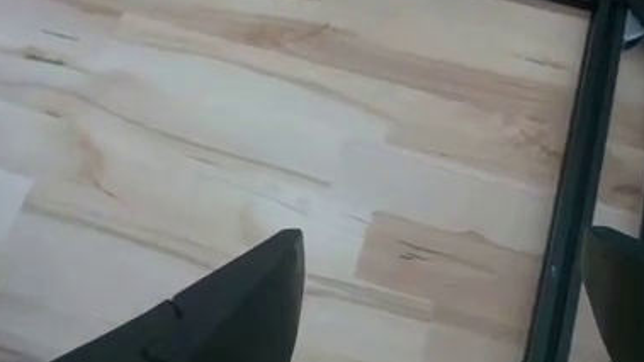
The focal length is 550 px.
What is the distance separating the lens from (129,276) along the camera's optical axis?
0.349 metres

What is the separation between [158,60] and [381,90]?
0.155 m

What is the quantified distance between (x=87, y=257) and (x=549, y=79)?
317mm

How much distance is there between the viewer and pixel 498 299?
31.9 centimetres

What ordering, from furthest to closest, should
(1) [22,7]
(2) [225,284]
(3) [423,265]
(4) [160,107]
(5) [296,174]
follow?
(1) [22,7], (4) [160,107], (5) [296,174], (3) [423,265], (2) [225,284]

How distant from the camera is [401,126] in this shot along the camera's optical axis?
35.7 cm

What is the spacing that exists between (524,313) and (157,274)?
8.64 inches

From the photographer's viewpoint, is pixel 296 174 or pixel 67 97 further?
pixel 67 97

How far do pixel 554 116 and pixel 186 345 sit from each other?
33.5 cm

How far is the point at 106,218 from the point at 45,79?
11.4 cm

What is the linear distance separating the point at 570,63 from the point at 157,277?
0.987 feet

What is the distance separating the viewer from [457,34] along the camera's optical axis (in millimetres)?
372

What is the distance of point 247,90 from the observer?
37.7 centimetres

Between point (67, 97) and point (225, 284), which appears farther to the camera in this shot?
point (67, 97)

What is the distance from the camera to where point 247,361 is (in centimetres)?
7.9

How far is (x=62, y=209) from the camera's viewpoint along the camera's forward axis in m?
0.367

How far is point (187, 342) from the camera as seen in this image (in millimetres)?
66

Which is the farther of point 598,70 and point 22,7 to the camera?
point 22,7

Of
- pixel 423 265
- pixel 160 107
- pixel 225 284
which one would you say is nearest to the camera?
pixel 225 284

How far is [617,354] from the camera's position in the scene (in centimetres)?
8.8

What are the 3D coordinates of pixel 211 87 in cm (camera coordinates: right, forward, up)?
(-7.3, 38.1, 6.3)

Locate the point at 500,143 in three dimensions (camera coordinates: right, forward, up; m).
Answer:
(0.116, 0.346, 0.024)

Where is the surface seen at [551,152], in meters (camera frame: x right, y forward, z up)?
(0.149, 0.341, 0.018)
